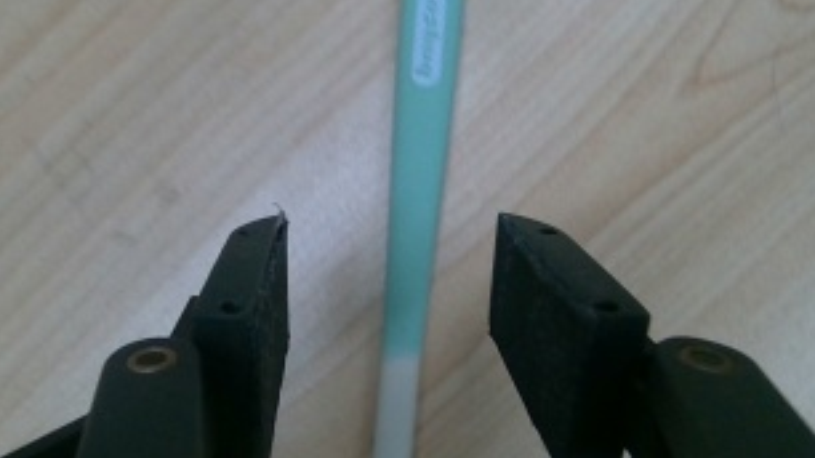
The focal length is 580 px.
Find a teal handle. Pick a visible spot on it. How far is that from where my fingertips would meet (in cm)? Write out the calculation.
Where the fingertips would meet: at (379, 267), depth ≈ 11.4 cm
Teal handle: at (430, 1), depth ≈ 14.5 cm
Forward = object depth - fingertip depth = 14.5 - 11.4 = 3.1 cm
Right of the fingertips ≈ 1.5 cm
Down from the fingertips ≈ -6.5 cm
Straight-line distance = √(forward² + right² + down²) = √(3.1² + 1.5² + (-6.5)²) = 7.4 cm
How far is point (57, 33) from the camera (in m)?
0.161
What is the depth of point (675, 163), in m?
0.138
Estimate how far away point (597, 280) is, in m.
0.078
